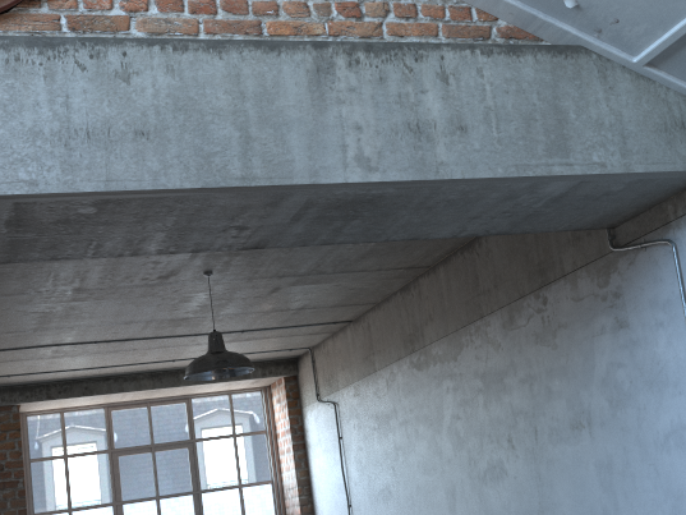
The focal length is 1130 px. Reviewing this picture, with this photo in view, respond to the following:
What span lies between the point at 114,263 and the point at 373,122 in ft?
10.6

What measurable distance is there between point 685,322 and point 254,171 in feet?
8.31

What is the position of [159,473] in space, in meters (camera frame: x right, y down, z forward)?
(-2.12, 2.51, 13.39)

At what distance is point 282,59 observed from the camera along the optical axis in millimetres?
5005

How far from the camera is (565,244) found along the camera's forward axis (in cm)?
714

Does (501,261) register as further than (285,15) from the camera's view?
Yes

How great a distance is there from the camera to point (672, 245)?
5.97m

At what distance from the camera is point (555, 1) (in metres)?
5.29

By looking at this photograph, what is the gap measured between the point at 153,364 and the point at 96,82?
7857 millimetres

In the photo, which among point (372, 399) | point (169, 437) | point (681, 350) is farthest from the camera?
point (169, 437)

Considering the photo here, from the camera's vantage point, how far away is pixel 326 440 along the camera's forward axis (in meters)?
12.4

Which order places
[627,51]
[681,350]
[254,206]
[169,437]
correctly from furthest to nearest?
[169,437] → [681,350] → [627,51] → [254,206]

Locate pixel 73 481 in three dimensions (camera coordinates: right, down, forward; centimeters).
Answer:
(-302, 252, 1310)

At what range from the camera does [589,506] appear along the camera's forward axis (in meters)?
7.04

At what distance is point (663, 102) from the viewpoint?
18.2ft

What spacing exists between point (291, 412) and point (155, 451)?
1.67 m

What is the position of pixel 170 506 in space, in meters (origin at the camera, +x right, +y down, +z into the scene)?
(-1.98, 2.88, 13.33)

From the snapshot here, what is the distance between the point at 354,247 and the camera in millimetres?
8226

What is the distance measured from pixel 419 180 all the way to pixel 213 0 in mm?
1211

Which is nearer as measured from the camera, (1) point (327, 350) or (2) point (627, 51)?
(2) point (627, 51)

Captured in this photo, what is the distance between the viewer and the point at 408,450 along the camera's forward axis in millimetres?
10027

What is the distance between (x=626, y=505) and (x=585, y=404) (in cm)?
70

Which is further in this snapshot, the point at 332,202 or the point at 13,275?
the point at 13,275
